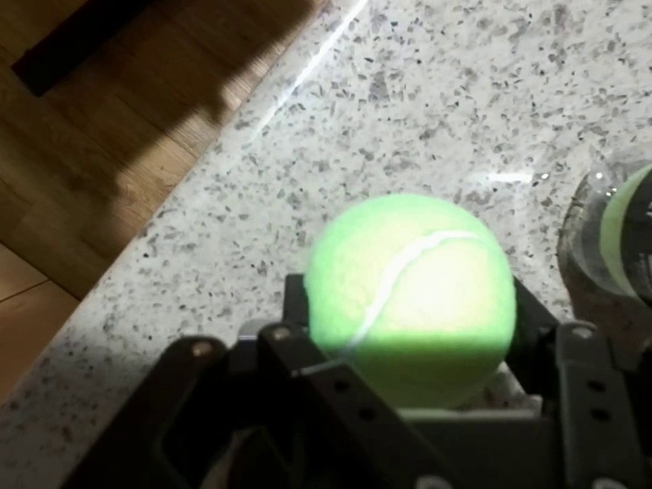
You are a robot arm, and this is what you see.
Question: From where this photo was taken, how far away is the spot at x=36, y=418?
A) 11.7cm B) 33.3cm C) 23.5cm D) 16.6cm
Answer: C

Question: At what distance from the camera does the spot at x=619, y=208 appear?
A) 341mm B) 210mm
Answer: B

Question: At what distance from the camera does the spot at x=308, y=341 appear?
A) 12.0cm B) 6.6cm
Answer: A

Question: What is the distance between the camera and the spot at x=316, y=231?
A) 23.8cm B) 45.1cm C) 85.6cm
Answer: A

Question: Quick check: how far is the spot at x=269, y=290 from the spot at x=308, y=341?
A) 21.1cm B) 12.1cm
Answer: B

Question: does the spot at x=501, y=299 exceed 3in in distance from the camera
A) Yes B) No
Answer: A

